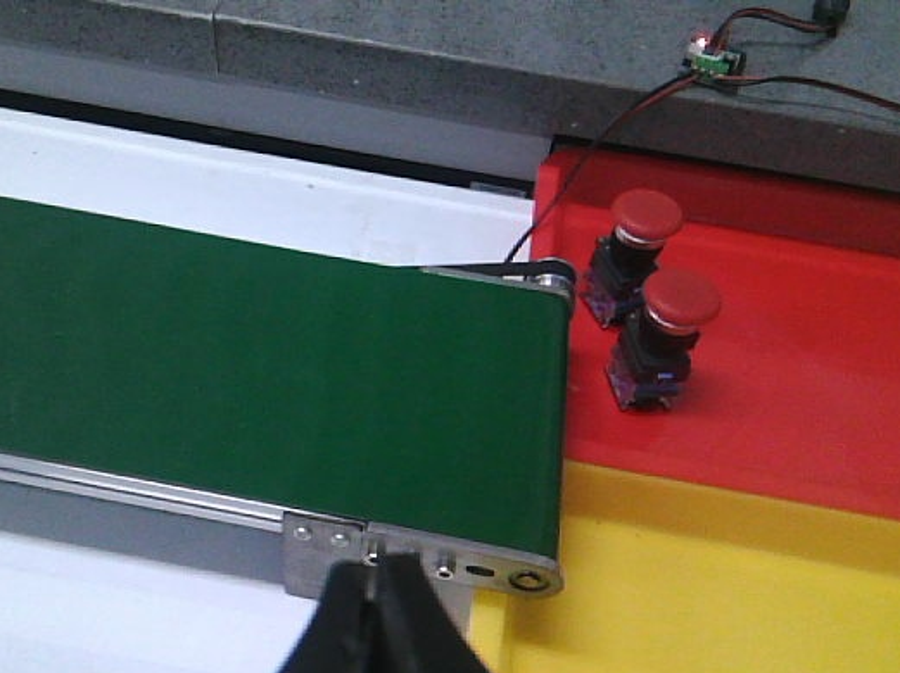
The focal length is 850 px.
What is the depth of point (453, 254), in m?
0.55
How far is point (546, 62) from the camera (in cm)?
51.4
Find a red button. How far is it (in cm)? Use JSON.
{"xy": [646, 214], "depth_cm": 45.8}
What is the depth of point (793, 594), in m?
0.41
